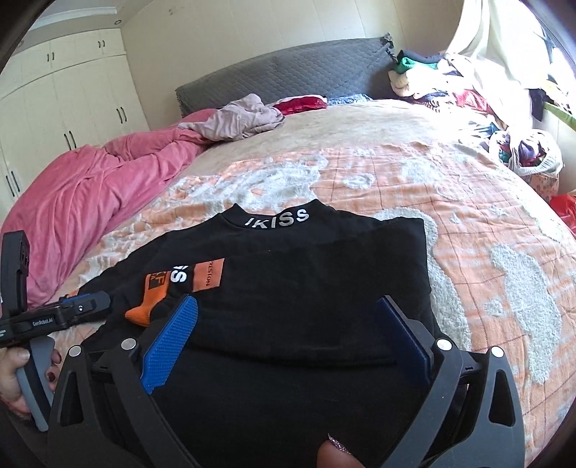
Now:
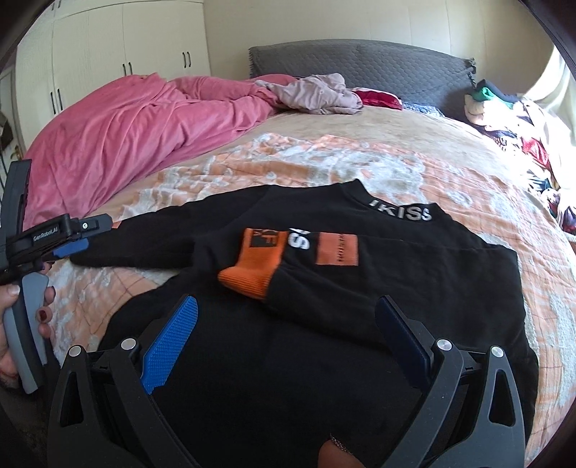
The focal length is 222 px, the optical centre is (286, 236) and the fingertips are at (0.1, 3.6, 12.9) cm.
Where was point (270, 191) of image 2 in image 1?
[168, 237]
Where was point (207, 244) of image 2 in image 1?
[123, 294]
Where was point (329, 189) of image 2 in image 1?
[212, 221]
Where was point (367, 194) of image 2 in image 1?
[245, 214]
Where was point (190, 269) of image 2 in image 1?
[111, 316]
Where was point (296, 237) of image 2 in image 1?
[175, 273]
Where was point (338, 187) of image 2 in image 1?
[219, 216]
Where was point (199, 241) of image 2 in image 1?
[118, 293]
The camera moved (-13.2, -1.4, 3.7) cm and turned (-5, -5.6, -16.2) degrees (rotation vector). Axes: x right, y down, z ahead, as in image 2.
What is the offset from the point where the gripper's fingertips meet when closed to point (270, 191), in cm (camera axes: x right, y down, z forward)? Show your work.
Same point in image 1: (168, 237)
Lens distortion: too large to triangulate
Depth by eye ≈ 31.2 cm
Right of the camera = (x − centre x) × depth ÷ focal length = (270 − 286) × 31.2 ÷ 222 = -2.2 cm
Down from the camera = (y − centre y) × depth ÷ focal length = (191 − 236) × 31.2 ÷ 222 = -6.3 cm
Offset = (right, down, depth) − fingertips = (-2.2, -6.3, 31.2) − (0.1, 3.6, 12.9) = (-2.3, -9.9, 18.3) cm
If I closed now, would that point be between the fingertips? no
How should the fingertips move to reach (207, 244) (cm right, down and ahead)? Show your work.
Same point in image 1: (123, 294)
Lens distortion: too large to triangulate
Depth by eye ≈ 23.0 cm
Right of the camera ≈ -8.6 cm
Down from the camera ≈ 0.9 cm
Offset = (right, down, depth) − fingertips = (-8.6, 0.9, 23.0) − (0.1, 3.6, 12.9) = (-8.7, -2.7, 10.1) cm
If I closed now, would that point be between the fingertips? no
